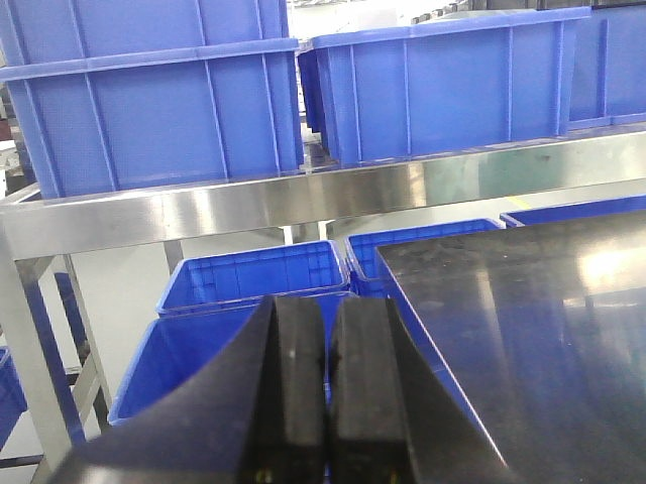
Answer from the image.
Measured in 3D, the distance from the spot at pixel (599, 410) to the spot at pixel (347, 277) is 0.889 metres.
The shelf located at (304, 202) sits 0.596 metres from the camera.
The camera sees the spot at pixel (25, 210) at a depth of 0.564 metres.
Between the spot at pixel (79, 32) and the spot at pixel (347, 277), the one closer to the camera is the spot at pixel (79, 32).
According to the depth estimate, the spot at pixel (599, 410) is 0.314 metres from the camera.
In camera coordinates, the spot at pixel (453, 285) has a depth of 0.499 metres.
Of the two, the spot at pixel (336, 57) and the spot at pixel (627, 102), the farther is the spot at pixel (627, 102).
